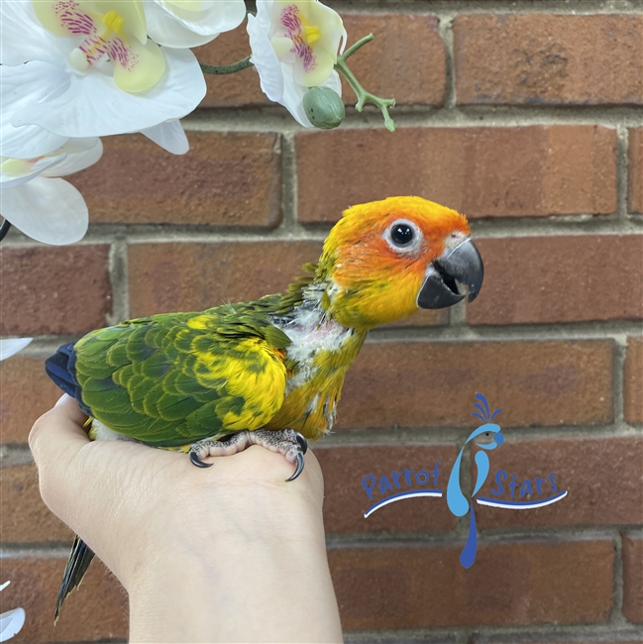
Looking at the picture, what's the actual width of the sun conure parrot (cm)?
7.3 cm.
Tell me the distance from the viewpoint to the sun conure parrot. (in cm)
33.5 cm.
Find the distance between the brick @ (459, 169) and the camera. (in cm)
42.4 cm.
Not the pixel distance, the real one: how far is the sun conure parrot @ (267, 346) from the brick @ (459, 169) (cm)?
17.4 cm.
